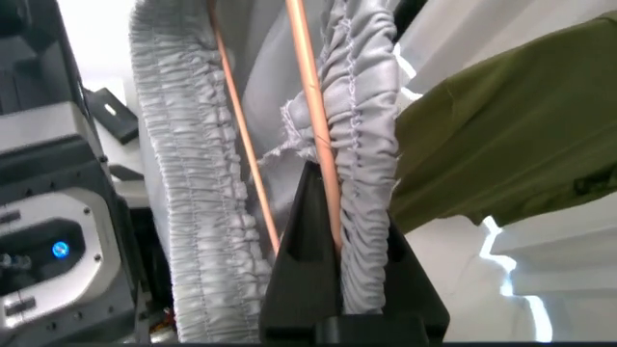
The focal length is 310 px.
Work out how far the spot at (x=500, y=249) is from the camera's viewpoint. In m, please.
~1.240 m
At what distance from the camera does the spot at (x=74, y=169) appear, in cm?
~40.4 cm
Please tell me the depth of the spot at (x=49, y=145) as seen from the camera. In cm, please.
~38.6 cm
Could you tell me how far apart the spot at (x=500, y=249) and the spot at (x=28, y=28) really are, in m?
~1.514 m
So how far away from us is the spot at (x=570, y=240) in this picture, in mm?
~1035 mm
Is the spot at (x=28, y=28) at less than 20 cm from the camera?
No
